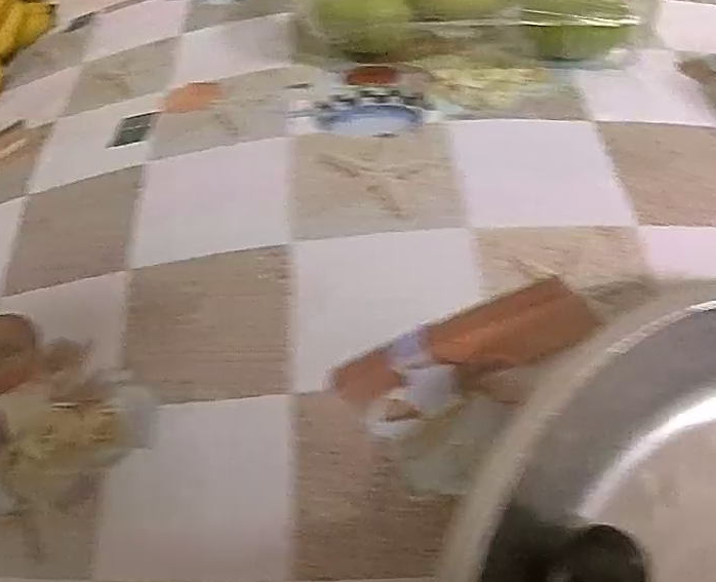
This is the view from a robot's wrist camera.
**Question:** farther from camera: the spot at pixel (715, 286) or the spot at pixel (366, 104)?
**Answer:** spot at pixel (366, 104)

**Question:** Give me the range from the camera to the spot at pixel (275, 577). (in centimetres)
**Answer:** 17.1

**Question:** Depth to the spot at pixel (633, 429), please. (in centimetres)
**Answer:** 17.6

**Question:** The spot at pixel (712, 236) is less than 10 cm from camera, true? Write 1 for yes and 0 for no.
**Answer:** 0

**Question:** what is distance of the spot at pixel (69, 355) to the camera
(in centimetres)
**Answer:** 22.7

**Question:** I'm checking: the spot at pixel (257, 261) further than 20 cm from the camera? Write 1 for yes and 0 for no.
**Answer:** 1

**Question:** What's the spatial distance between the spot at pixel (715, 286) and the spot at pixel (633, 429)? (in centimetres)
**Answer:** 5.2

